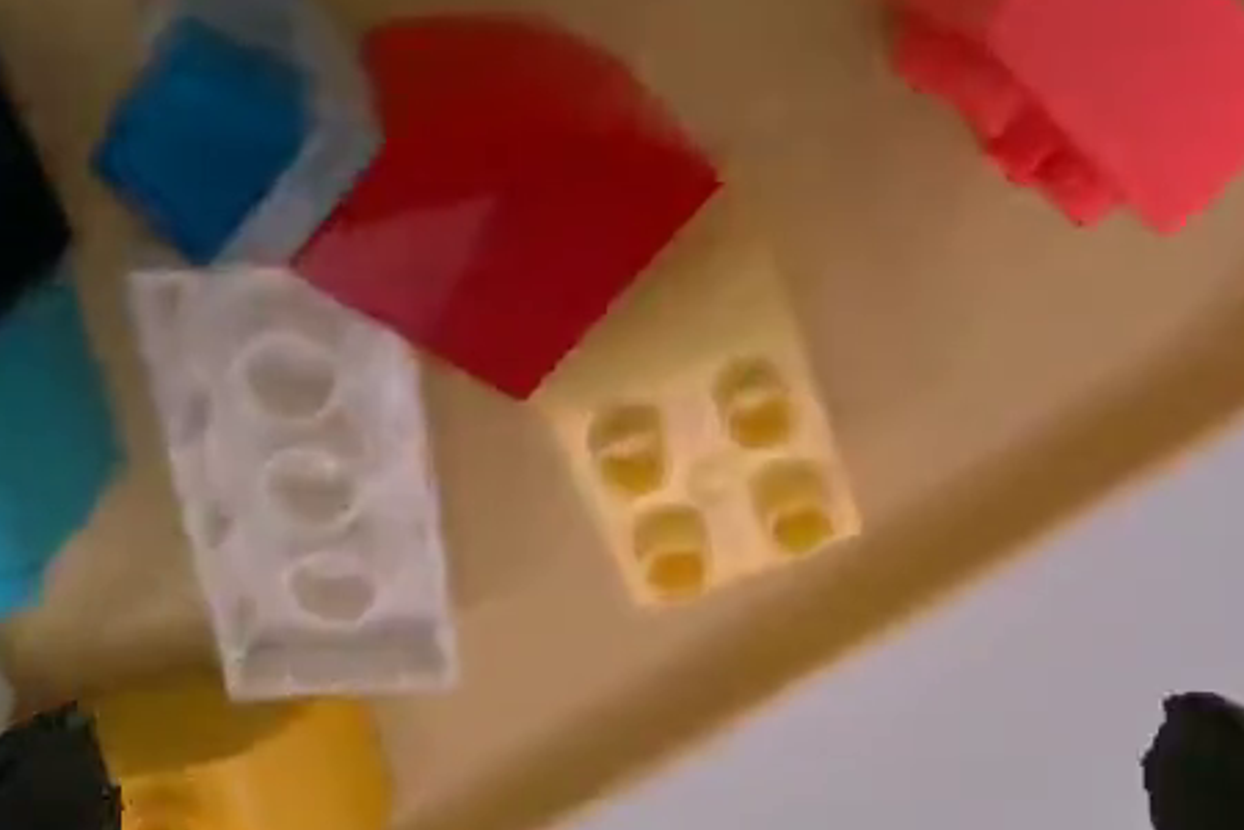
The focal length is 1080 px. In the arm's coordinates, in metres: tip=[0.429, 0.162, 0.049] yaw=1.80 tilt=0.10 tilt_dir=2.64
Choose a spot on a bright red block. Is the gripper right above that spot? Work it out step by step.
Bright red block: at (1129, 39)
Going straight down, the gripper lands at: (609, 489)
Gap right in the image ~ 0.053 m
Gap up in the image ~ 0.057 m
Image right, in the arm's axes = (cos(yaw), sin(yaw)) = (cos(1.80), sin(1.80)) = (-0.227, 0.974)
Image up, in the arm's axes = (-sin(yaw), cos(yaw)) = (-0.974, -0.227)
Move = gap right * image right + gap up * image up = 0.053 * (-0.227, 0.974) + 0.057 * (-0.974, -0.227) = (-0.068, 0.039) m
Goal = tip + move = (0.429, 0.162) + (-0.068, 0.039) = (0.361, 0.201) m
Length of the move = sqrt((-0.068)**2 + 0.039**2) = 0.078 m
Lined up (within 0.02 m)? 0.078 >= 0.02, so no
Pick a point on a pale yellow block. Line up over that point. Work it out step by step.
Pale yellow block: at (701, 456)
Going straight down, the gripper lands at: (609, 489)
Gap right in the image ~ 0.012 m
Gap up in the image ~ 0.004 m
Image right, in the arm's axes = (cos(yaw), sin(yaw)) = (cos(1.80), sin(1.80)) = (-0.227, 0.974)
Image up, in the arm's axes = (-sin(yaw), cos(yaw)) = (-0.974, -0.227)
Move = gap right * image right + gap up * image up = 0.012 * (-0.227, 0.974) + 0.004 * (-0.974, -0.227) = (-0.007, 0.011) m
Goal = tip + move = (0.429, 0.162) + (-0.007, 0.011) = (0.422, 0.173) m
Length of the move = sqrt((-0.007)**2 + 0.011**2) = 0.013 m
Lined up before the move (within 0.02 m)? 0.013 < 0.02, so yes
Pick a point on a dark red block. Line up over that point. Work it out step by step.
Dark red block: at (511, 208)
Going straight down, the gripper lands at: (609, 489)
Gap right in the image ~ -0.010 m
Gap up in the image ~ 0.042 m
Image right, in the arm's axes = (cos(yaw), sin(yaw)) = (cos(1.80), sin(1.80)) = (-0.227, 0.974)
Image up, in the arm's axes = (-sin(yaw), cos(yaw)) = (-0.974, -0.227)
Move = gap right * image right + gap up * image up = -0.010 * (-0.227, 0.974) + 0.042 * (-0.974, -0.227) = (-0.039, -0.019) m
Goal = tip + move = (0.429, 0.162) + (-0.039, -0.019) = (0.390, 0.143) m
Length of the move = sqrt((-0.039)**2 + (-0.019)**2) = 0.043 m
Lined up before the move (within 0.02 m)? 0.043 >= 0.02, so no
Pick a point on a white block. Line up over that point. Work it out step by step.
White block: at (296, 497)
Going straight down, the gripper lands at: (609, 489)
Gap right in the image ~ -0.042 m
Gap up in the image ~ -0.003 m
Image right, in the arm's axes = (cos(yaw), sin(yaw)) = (cos(1.80), sin(1.80)) = (-0.227, 0.974)
Image up, in the arm's axes = (-sin(yaw), cos(yaw)) = (-0.974, -0.227)
Move = gap right * image right + gap up * image up = -0.042 * (-0.227, 0.974) + (-0.003) * (-0.974, -0.227) = (0.012, -0.040) m
Goal = tip + move = (0.429, 0.162) + (0.012, -0.040) = (0.441, 0.122) m
Length of the move = sqrt(0.012**2 + (-0.040)**2) = 0.042 m
Lined up before the move (within 0.02 m)? 0.042 >= 0.02, so no
